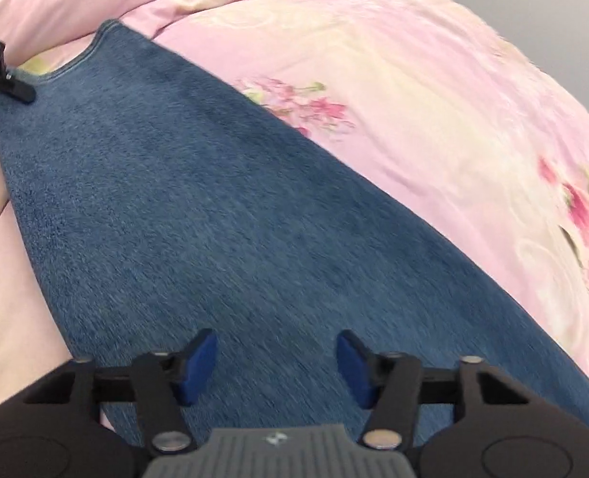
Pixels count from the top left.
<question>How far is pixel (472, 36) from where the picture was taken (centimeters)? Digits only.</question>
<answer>48</answer>
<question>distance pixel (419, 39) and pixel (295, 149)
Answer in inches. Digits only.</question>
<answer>13</answer>
